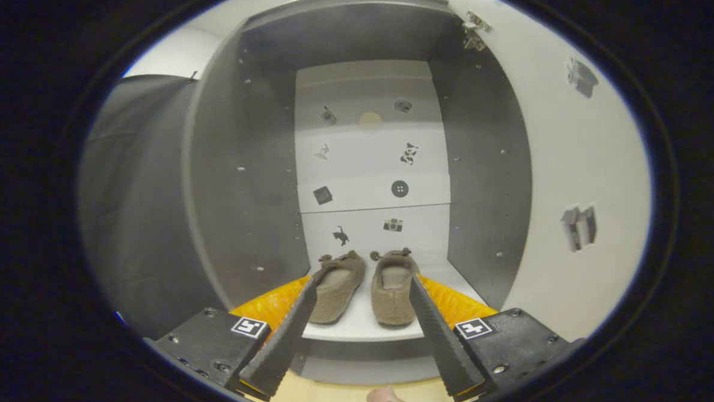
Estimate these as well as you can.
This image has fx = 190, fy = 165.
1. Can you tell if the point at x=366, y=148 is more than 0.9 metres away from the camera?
Nope
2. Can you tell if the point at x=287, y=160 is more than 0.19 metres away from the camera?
Yep
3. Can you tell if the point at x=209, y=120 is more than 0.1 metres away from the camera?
Yep
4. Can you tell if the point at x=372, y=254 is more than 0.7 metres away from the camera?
Nope
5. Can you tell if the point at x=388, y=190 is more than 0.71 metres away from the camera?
Nope
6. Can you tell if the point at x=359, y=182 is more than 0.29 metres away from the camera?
Yep
